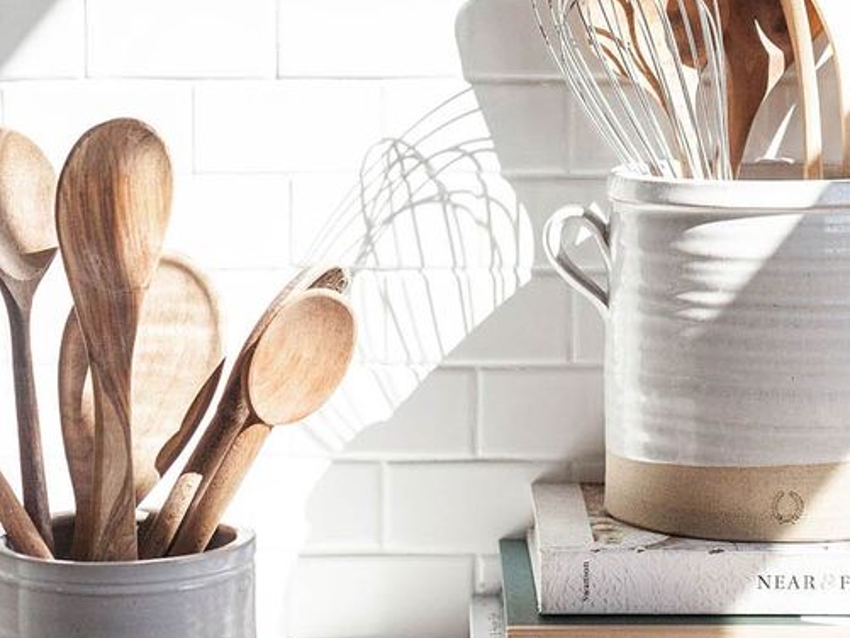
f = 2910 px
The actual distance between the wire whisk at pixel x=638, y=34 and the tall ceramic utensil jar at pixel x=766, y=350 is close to 0.7 feet.
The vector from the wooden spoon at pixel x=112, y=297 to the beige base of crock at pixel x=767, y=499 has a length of 1.3 feet.
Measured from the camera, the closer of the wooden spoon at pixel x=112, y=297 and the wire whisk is the wooden spoon.
